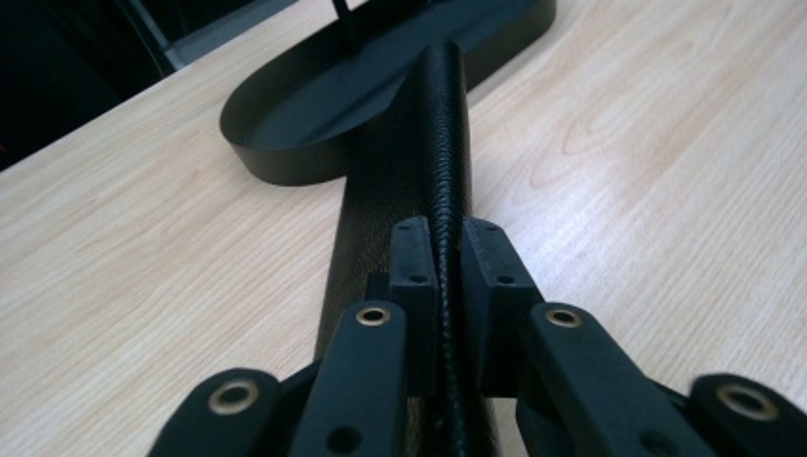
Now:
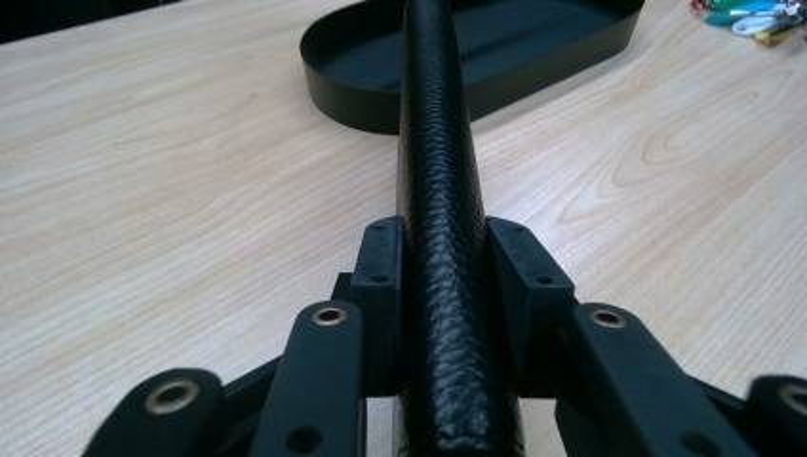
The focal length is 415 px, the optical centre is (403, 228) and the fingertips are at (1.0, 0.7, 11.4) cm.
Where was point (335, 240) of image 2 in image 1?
[258, 309]
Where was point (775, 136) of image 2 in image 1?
[709, 88]
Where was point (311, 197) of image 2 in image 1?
[239, 267]
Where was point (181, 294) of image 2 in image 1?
[122, 392]
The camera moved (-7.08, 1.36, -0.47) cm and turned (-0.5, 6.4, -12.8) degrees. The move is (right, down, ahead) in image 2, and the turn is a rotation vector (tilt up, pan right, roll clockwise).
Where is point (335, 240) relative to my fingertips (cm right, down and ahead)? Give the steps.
Match in image 1: (258, 309)
Lens distortion: small
With the camera's turn undone = (258, 309) rotated by (0.5, -6.4, 12.8) degrees = (189, 268)
Disparity in x = 189 - 335 = -146 px
Pixels from centre = 189 - 403 = -214 px
Depth = (focal length × move right - pixels from centre × move ahead) / disparity = (415 × (-7.08) - (-214) × (-0.47)) / (-146) = (-2938.2 - 100.58) / (-146) = -3038.78 / (-146) = 20.8 cm
Right of the camera = (x - centre x) × depth / focal length = (335 - 403) × 20.8 / 415 = -3.4 cm
Down from the camera = (y - centre y) × depth / focal length = (240 - 228) × 20.8 / 415 = 0.6 cm
Offset = (right, down, depth) - fingertips = (-3.4, 0.6, 20.8) - (1.0, 0.7, 11.4) = (-4.4, -0.1, 9.4) cm
Would the fingertips close on that exact spot? no
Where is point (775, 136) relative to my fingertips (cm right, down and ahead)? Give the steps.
Match in image 1: (709, 88)
Lens distortion: small
With the camera's turn undone = (709, 88) rotated by (0.5, -6.4, 12.8) degrees = (665, 156)
Disparity in x = 665 - 775 = -110 px
Pixels from centre = 665 - 403 = 262 px
Depth = (focal length × move right - pixels from centre × move ahead) / disparity = (415 × (-7.08) - 262 × (-0.47)) / (-110) = (-2938.2 - (-123.14)) / (-110) = -2815.06 / (-110) = 25.6 cm
Right of the camera ≈ 23.2 cm
Down from the camera ≈ -5.8 cm
Offset = (right, down, depth) - fingertips = (23.2, -5.8, 25.6) - (1.0, 0.7, 11.4) = (22.2, -6.5, 14.2) cm
Would the fingertips close on that exact spot? no
